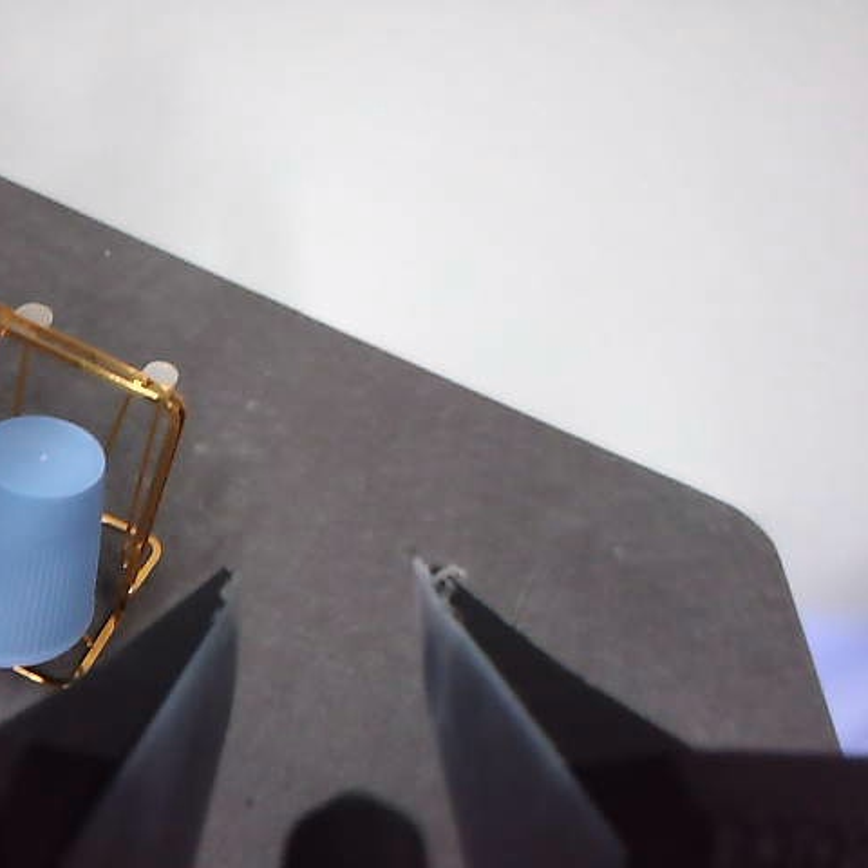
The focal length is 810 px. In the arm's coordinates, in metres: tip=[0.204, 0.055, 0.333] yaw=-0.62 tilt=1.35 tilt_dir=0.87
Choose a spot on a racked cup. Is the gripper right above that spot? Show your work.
Racked cup: at (22, 545)
Where the gripper would land: below the picture
Offset right in the picture ≈ -0.075 m
Offset up in the picture ≈ 0.174 m
Picture right, in the arm's axes = (cos(yaw), sin(yaw)) = (cos(-0.62), sin(-0.62)) = (0.814, -0.581)
Picture up, in the arm's axes = (-sin(yaw), cos(yaw)) = (0.581, 0.814)
Move = offset right × picture right + offset up × picture up = -0.075 × (0.814, -0.581) + 0.174 × (0.581, 0.814) = (0.040, 0.185) m
Target = tip + move = (0.204, 0.055) + (0.040, 0.185) = (0.244, 0.240) m
Length of the move = √(0.040² + 0.185²) = 0.189 m
Lined up (within 0.02 m)? 0.189 ≥ 0.02, so no
